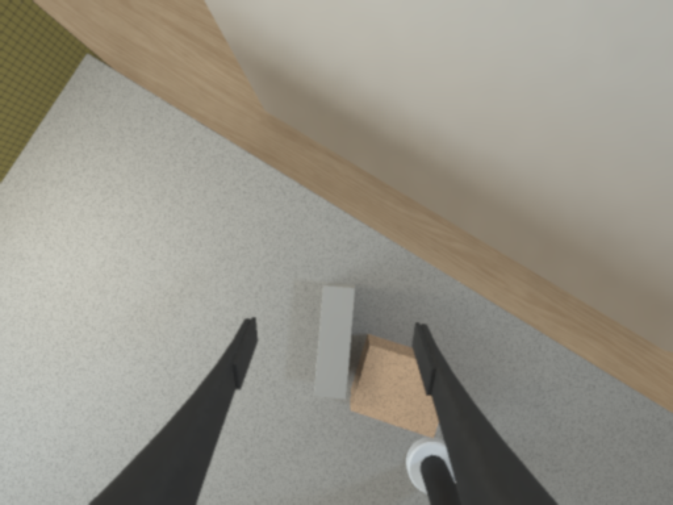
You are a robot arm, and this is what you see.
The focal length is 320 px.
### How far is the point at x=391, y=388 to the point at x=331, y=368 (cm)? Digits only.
10.2

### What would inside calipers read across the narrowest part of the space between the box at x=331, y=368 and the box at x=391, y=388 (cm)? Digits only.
1.4

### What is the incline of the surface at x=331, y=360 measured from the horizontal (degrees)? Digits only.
0

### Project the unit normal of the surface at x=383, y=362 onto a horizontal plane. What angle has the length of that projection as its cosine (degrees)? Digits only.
90

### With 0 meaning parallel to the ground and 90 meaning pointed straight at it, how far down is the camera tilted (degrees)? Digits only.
85

